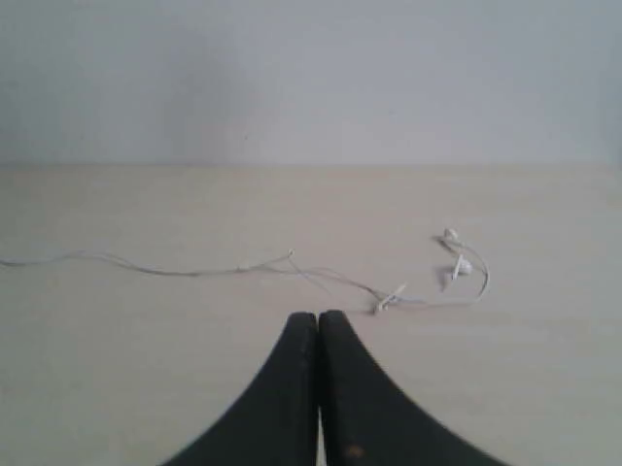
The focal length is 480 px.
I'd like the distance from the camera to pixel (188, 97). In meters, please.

0.672 m

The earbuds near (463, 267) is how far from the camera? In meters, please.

0.479 m

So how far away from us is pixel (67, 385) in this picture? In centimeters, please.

35.6 cm

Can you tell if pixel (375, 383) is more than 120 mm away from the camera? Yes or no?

no

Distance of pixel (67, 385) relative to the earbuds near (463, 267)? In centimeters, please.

36.0 cm

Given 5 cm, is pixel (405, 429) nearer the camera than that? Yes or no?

no

